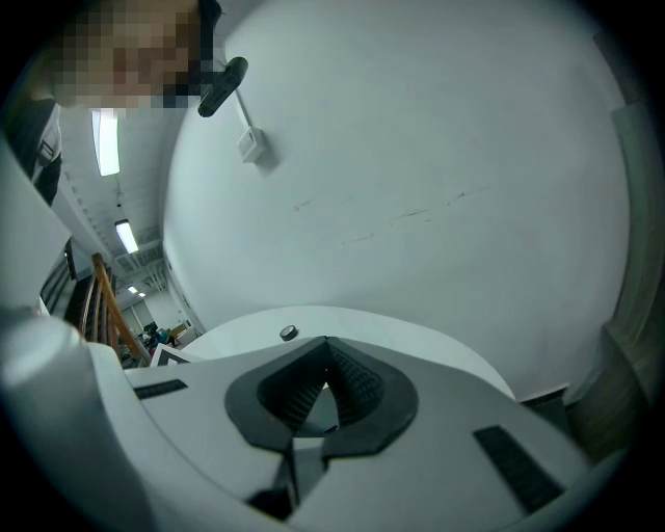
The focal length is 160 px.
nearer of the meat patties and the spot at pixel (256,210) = Meat patties not visible.
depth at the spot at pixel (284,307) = 65 centimetres.
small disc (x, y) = (288,331)
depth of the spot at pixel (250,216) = 55 centimetres.
